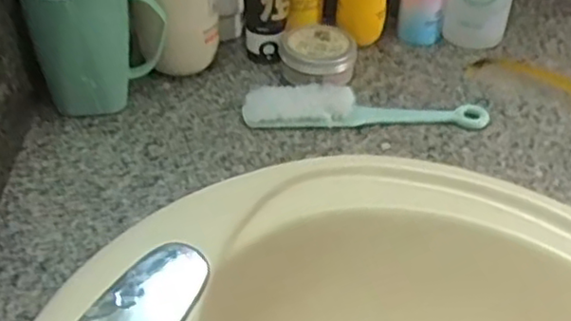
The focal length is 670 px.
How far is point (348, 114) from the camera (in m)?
0.567
